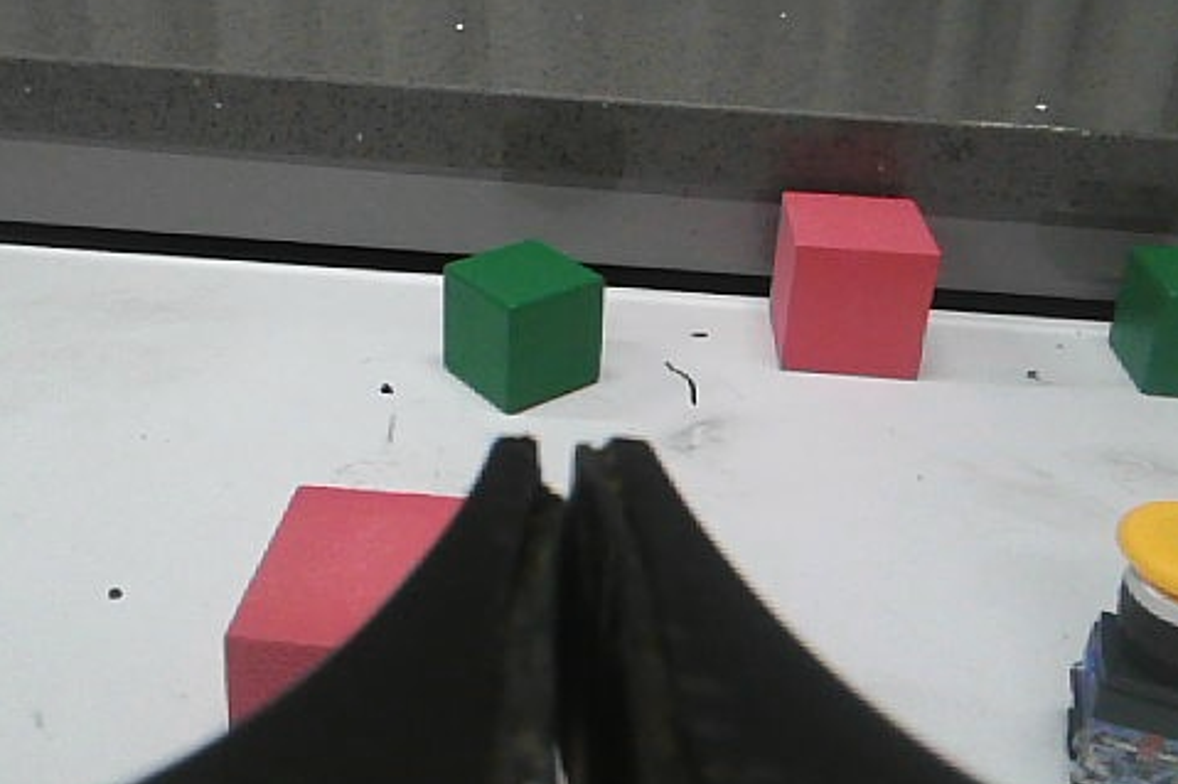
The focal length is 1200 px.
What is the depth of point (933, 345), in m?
0.55
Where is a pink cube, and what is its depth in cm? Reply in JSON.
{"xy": [854, 256], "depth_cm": 49.4}
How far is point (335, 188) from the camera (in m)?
0.58
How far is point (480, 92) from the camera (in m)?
0.55
